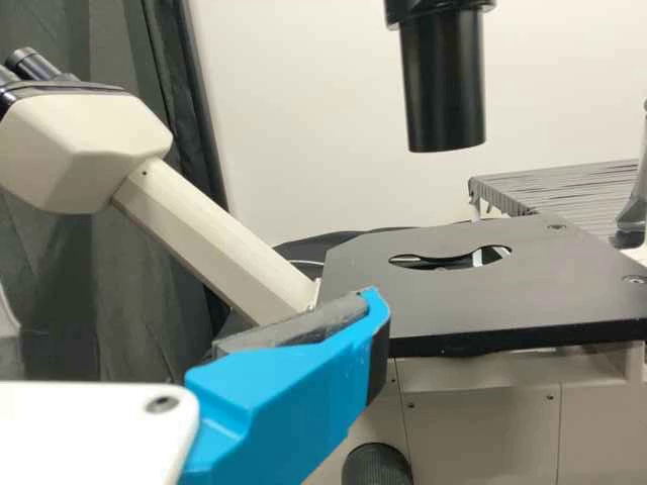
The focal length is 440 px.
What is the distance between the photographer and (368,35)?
1.03m

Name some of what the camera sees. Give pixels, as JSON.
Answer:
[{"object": "microscope stage", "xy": [505, 284]}]

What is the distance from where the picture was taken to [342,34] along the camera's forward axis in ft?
3.39
